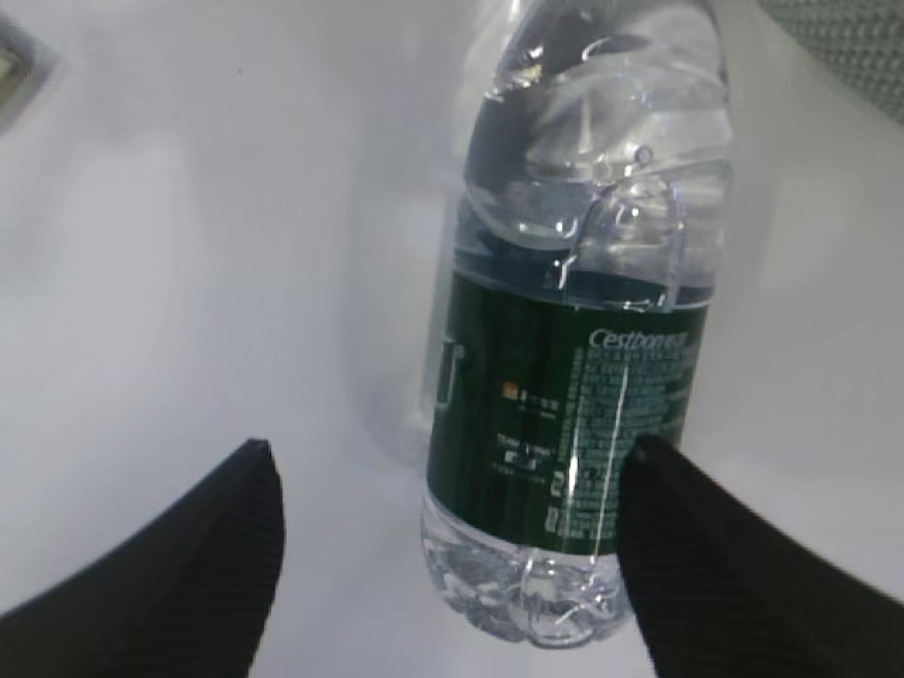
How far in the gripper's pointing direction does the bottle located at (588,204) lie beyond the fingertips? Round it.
Around 3 cm forward.
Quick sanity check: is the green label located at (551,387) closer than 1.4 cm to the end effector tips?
no
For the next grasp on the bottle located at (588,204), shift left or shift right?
Pretty sure it's right.
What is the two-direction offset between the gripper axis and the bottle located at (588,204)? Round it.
It's 3 cm right and 4 cm up.
